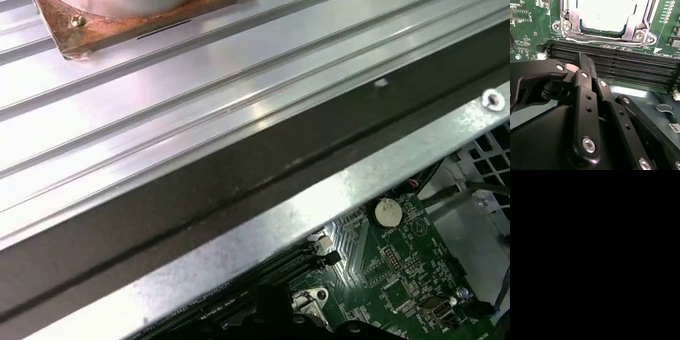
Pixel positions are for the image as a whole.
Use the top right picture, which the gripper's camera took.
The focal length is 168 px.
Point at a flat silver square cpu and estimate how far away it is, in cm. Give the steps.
Pixel: (605, 6)
Opposite edges: (579, 1), (633, 6)
Apparent span = sqrt((633 - 579)**2 + (6 - 1)**2) = 54 px
Physical span ~ 4.7 cm
Distance from the camera = focal length * physical span / apparent span = 168 * 4.7 / 54 = 14.6 cm
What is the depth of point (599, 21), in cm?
15.4
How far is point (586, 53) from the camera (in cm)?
18.4
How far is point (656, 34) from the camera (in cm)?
15.5
